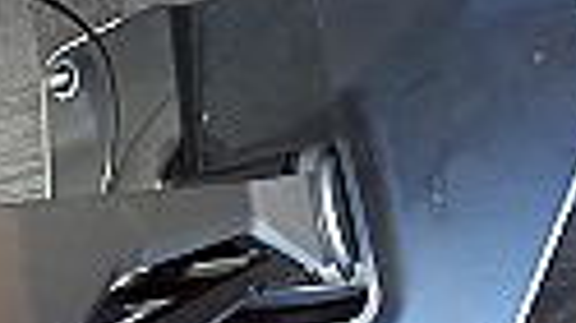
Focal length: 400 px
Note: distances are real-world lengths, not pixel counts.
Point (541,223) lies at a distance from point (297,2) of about 36.0 cm.
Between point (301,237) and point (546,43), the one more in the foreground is point (301,237).
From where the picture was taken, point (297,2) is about 50.2 cm away.
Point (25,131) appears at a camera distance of 95.3 cm.
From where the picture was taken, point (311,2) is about 49.3 cm away.
